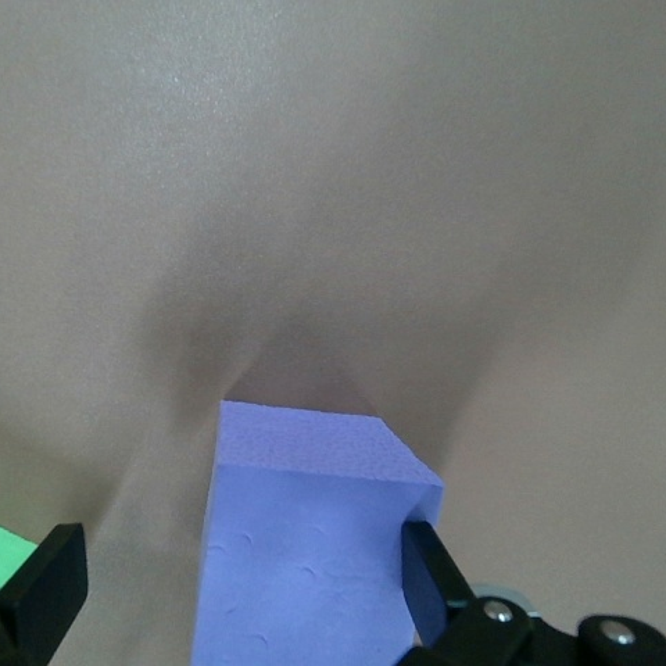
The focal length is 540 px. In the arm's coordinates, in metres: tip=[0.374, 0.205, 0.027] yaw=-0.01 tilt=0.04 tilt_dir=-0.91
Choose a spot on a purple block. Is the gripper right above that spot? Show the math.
Purple block: pixel (304, 541)
Where the gripper would land: (244, 530)
Offset right in the image ≈ 0.017 m
Offset up in the image ≈ 0.010 m (measured in the arm's xy plane; from this camera angle, the point appears below the landing spot)
Image right, in the arm's axes = (cos(yaw), sin(yaw)) = (cos(-0.01), sin(-0.01)) = (1.000, -0.010)
Image up, in the arm's axes = (-sin(yaw), cos(yaw)) = (0.010, 1.000)
Move = offset right × image right + offset up × image up = 0.017 × (1.000, -0.010) + 0.010 × (0.010, 1.000) = (0.017, 0.010) m
Target = tip + move = (0.374, 0.205) + (0.017, 0.010) = (0.391, 0.215) m
Length of the move = √(0.017² + 0.010²) = 0.01972 m
Lined up (within 0.02 m)? 0.01972 < 0.02, so yes
